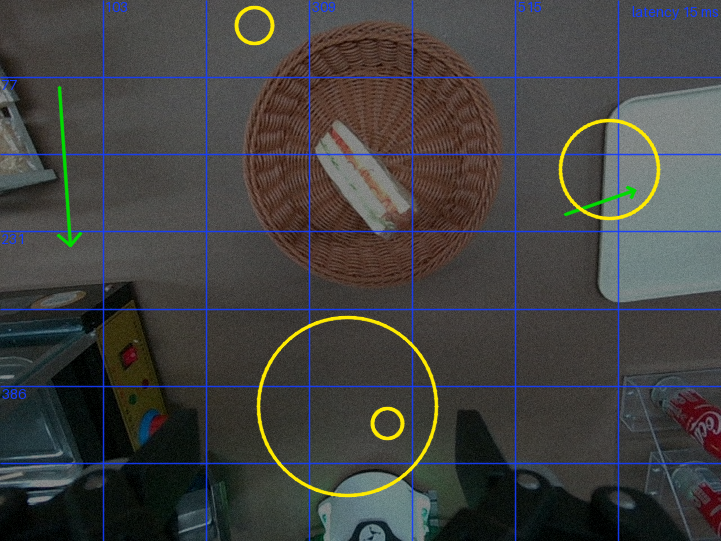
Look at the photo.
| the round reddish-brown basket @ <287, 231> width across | 29.0 centimetres |
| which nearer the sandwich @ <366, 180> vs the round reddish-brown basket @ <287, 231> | the sandwich |
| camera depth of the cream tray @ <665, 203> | 56.2 centimetres |
